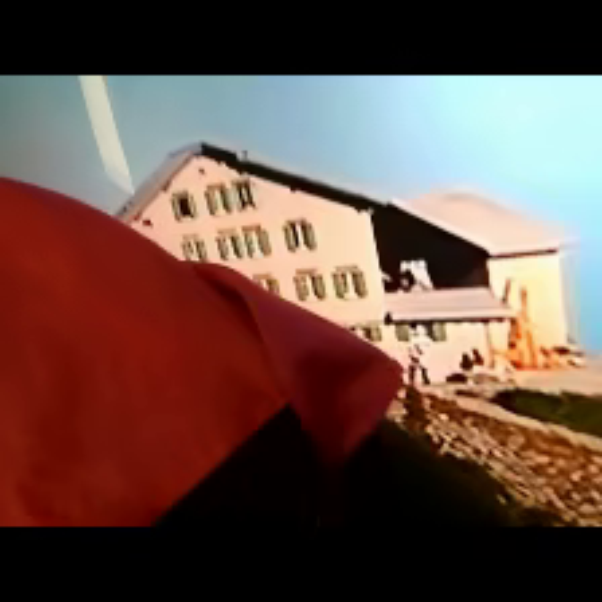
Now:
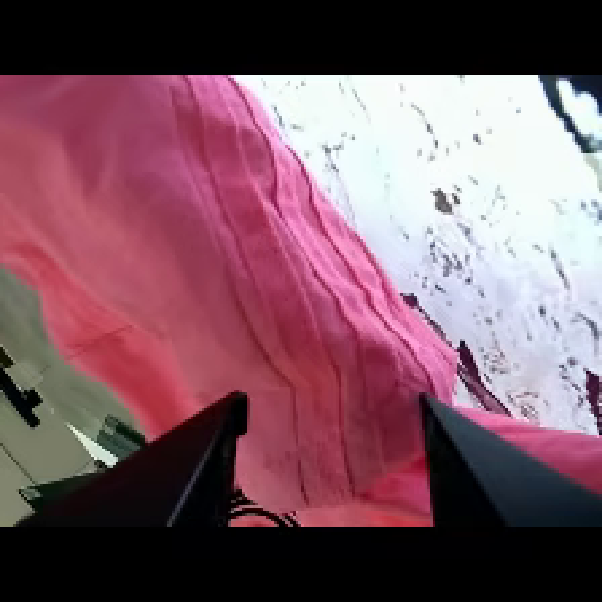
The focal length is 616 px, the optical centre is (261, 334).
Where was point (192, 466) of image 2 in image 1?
on the gripper
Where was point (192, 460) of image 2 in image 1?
on the gripper
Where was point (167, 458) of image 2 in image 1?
on the gripper
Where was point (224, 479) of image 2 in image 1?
on the gripper
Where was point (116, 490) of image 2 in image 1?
on the gripper
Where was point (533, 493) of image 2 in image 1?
on the gripper
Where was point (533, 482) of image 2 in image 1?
on the gripper
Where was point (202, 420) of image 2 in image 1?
on the gripper
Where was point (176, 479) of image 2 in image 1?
on the gripper
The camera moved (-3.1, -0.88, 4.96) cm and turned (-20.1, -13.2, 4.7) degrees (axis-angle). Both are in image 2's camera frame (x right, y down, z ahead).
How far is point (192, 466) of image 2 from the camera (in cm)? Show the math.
Match in image 1: it moves with the camera, so can't triangulate
Estimated depth ≈ 12.1 cm
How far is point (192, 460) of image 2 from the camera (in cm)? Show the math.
Match in image 1: it moves with the camera, so can't triangulate
Estimated depth ≈ 12.3 cm
